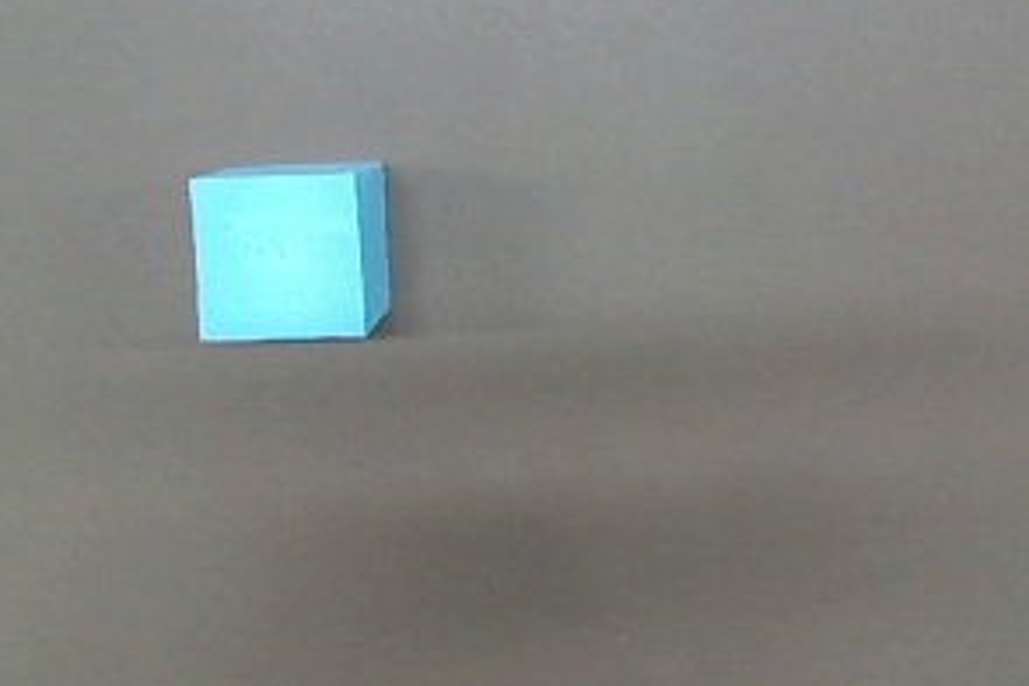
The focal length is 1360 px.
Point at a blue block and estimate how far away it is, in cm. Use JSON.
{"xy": [288, 239], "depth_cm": 48.1}
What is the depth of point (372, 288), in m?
0.504
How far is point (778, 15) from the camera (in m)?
0.530
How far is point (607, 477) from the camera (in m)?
0.559
